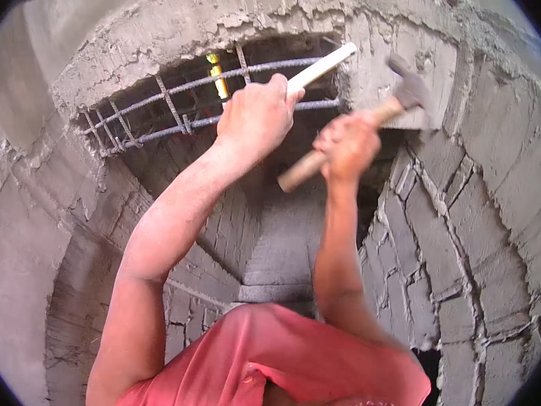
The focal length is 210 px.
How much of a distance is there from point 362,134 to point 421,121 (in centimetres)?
31.2

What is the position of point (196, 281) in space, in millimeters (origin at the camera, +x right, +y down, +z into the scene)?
(-436, 470, 1116)

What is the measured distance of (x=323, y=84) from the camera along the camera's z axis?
0.489 meters

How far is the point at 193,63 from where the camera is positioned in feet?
1.471

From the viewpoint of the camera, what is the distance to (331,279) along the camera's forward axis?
1.152ft

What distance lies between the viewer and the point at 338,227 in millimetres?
334

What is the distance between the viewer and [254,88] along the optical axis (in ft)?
0.762

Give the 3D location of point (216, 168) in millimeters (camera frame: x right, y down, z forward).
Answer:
(-61, -39, 228)

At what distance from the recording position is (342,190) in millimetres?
307

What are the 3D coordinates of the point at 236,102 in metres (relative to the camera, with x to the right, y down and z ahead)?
(-0.043, -0.128, 0.240)

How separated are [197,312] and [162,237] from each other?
1.169 m

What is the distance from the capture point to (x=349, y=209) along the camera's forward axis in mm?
320

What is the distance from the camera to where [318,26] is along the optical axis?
258 millimetres

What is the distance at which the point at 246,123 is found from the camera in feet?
0.754

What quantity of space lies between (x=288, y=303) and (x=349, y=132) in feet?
5.426
